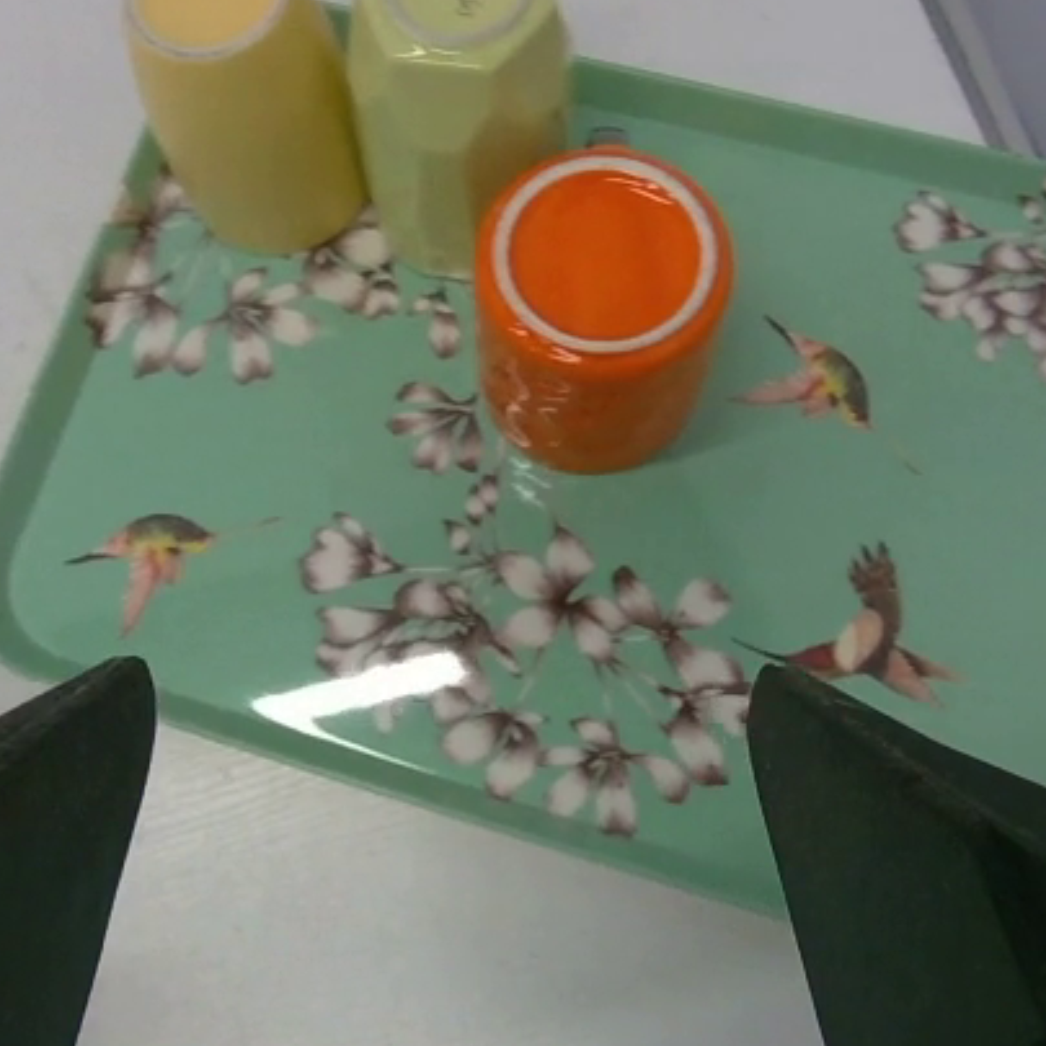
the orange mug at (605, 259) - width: 8 centimetres
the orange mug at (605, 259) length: 11 centimetres
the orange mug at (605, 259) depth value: 32 centimetres
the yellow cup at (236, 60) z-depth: 33 centimetres
